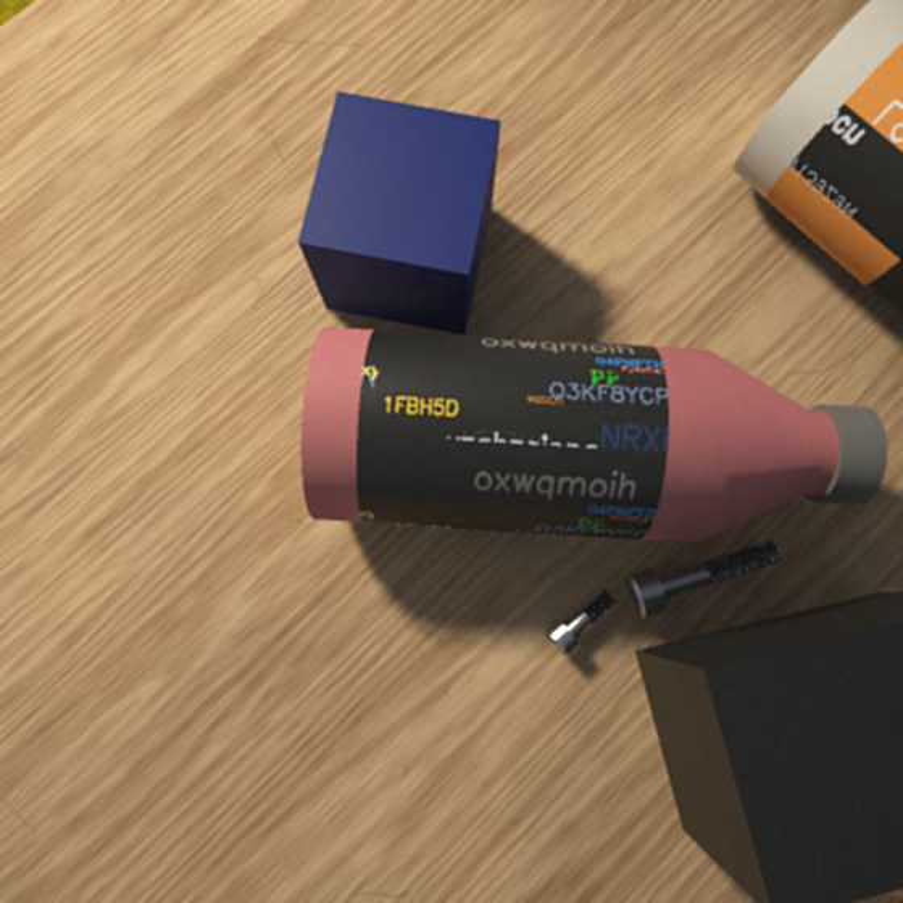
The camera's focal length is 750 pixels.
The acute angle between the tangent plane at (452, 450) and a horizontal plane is 22°.
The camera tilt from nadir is 11°.
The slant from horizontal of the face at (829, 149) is 60°.
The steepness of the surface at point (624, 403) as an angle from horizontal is 8°.
